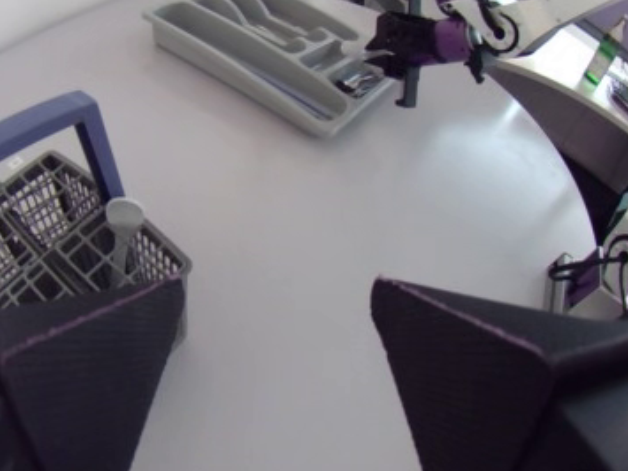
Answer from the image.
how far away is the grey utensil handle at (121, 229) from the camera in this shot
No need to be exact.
0.23 m
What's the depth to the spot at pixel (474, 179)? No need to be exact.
0.55 m
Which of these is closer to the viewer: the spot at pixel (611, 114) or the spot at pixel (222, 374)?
the spot at pixel (222, 374)
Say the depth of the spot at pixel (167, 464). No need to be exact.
0.26 m
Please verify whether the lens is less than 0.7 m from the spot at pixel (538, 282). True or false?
true
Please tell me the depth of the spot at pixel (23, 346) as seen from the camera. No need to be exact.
0.04 m
